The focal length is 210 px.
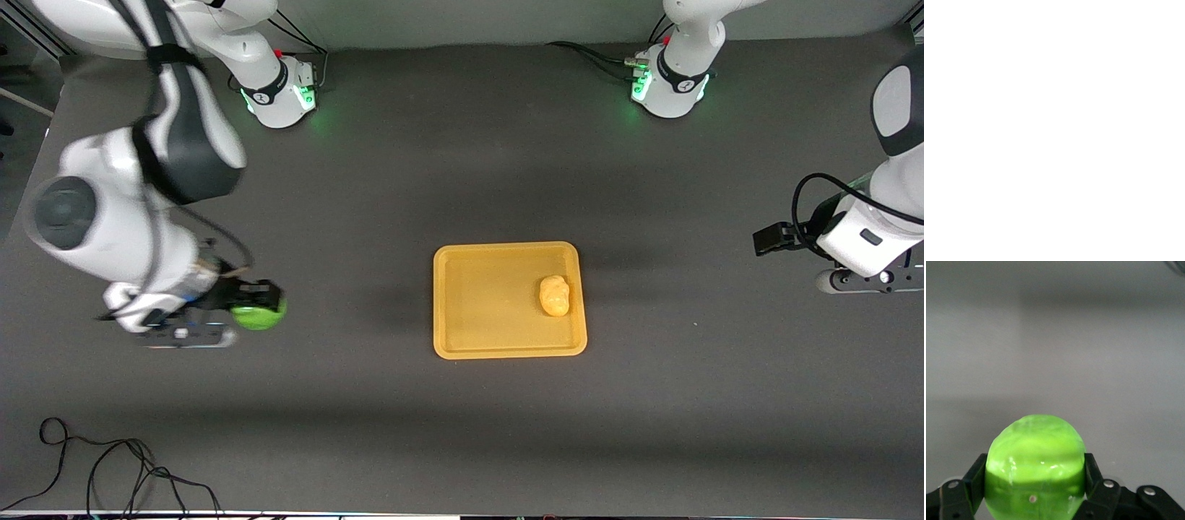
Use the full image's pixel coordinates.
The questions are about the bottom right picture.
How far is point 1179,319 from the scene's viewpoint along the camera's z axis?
0.41 meters

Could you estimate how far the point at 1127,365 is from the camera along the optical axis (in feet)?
1.38

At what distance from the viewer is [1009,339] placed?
41.0cm

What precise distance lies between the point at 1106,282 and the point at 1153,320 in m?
0.12

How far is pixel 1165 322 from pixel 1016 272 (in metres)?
0.30

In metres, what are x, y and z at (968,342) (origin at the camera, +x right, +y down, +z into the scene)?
(-0.174, -0.097, 0.409)

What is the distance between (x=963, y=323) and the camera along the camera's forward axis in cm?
40.3

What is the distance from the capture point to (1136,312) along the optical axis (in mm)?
406

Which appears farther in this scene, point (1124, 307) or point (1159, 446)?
point (1159, 446)

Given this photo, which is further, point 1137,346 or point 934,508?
point 1137,346

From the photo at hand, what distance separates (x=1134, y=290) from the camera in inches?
15.75

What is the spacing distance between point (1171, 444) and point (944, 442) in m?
0.49

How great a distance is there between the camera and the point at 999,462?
4.70 inches

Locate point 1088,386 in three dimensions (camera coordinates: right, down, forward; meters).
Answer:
(0.065, -0.009, 0.427)

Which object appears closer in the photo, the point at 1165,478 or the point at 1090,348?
the point at 1090,348

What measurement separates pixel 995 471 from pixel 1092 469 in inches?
2.31

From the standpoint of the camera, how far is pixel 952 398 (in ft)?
1.40
